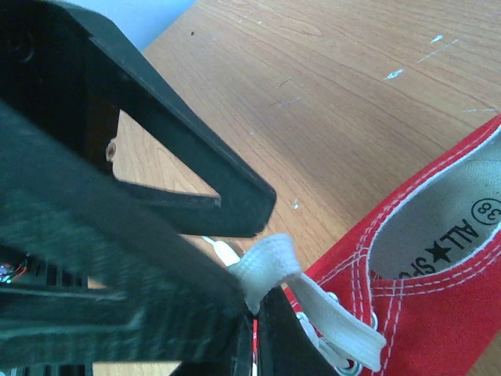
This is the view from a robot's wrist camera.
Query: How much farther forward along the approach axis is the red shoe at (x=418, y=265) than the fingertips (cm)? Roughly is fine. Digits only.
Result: 4
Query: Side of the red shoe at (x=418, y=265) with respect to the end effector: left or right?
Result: right
